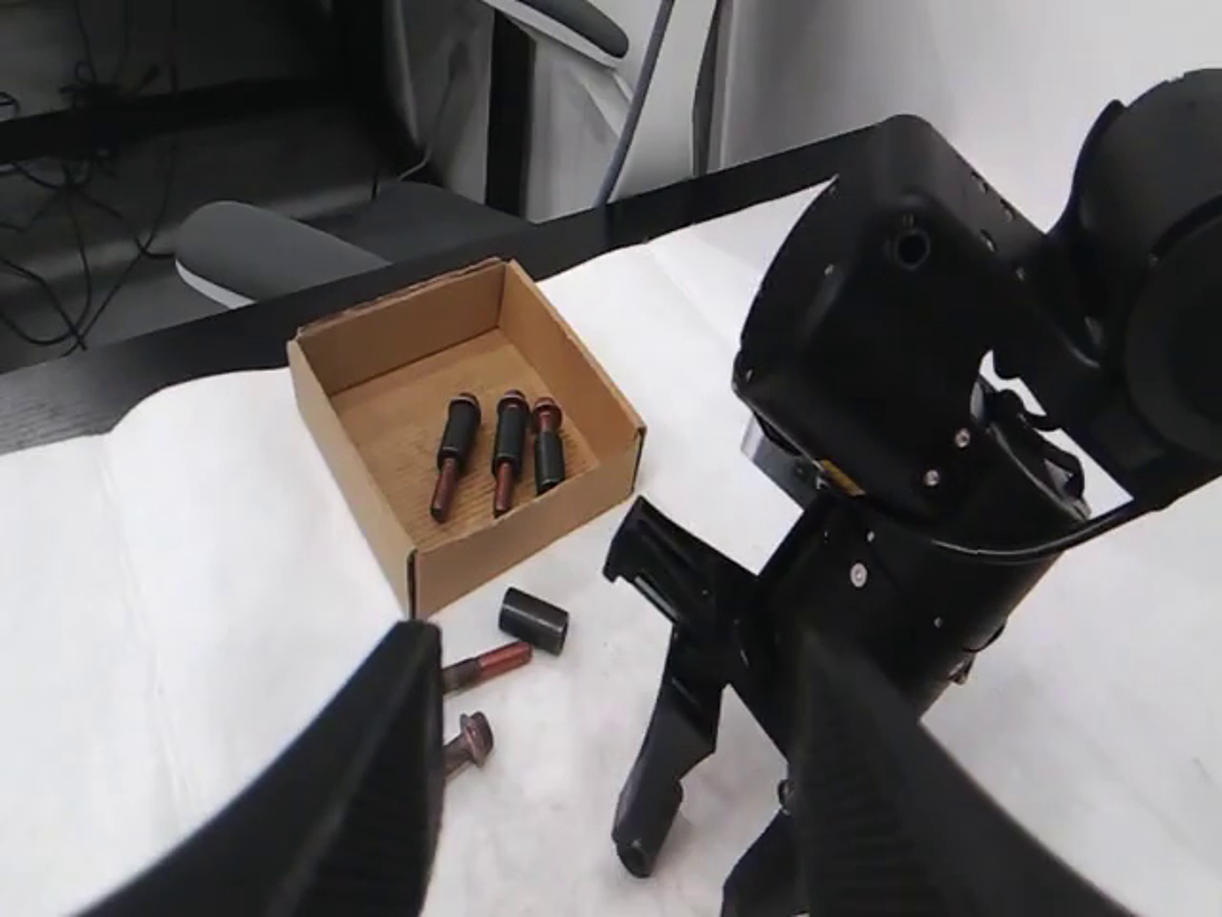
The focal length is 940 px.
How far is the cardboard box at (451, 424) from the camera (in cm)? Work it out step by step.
Physical span ≈ 14.4 cm
Edge pixels: (340, 484), (588, 353)
Span in the image = sqrt((588 - 340)^2 + (484 - 353)^2) = 280 px
Depth = focal length * physical span / span in the image = 940 * 14.4 / 280 = 48.3 cm
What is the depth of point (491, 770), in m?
0.37
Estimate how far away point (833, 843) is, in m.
0.10
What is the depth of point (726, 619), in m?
0.31
